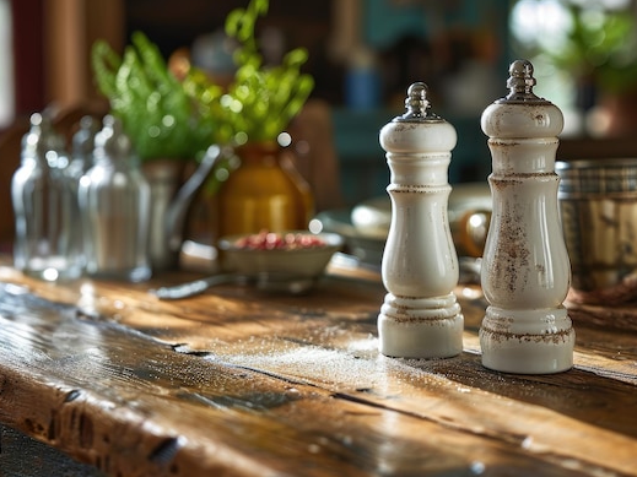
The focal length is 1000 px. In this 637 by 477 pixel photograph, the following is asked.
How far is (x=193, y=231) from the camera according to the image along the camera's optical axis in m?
1.52

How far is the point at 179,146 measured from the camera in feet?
5.12

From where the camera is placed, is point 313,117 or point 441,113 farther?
point 441,113

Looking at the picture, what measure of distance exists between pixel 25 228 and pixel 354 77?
3.11 m

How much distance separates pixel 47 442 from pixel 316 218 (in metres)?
1.15

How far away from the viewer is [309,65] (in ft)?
14.6

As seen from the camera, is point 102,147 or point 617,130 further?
point 617,130

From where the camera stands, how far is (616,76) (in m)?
4.28

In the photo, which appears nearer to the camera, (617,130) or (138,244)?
(138,244)

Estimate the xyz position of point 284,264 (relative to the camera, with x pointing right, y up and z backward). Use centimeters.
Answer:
(-4, -3, -126)

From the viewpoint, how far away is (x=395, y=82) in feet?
15.0

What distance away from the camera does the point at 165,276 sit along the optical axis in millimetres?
1432

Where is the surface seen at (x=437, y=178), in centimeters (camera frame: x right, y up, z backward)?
(10, 5, -86)

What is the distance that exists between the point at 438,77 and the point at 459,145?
16.7 inches

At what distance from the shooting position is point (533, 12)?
510 centimetres

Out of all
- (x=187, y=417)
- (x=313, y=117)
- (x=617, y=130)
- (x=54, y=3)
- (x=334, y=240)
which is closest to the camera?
(x=187, y=417)

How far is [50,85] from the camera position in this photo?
12.0 ft

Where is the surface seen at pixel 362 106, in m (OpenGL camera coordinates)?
(0.19, 0.58, -4.39)

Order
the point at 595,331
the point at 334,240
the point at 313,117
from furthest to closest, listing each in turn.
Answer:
the point at 313,117 → the point at 334,240 → the point at 595,331

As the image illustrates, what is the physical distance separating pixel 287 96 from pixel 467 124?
310cm

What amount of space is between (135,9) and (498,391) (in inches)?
133

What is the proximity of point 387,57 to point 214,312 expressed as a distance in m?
3.59

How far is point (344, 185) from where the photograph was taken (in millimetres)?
4238
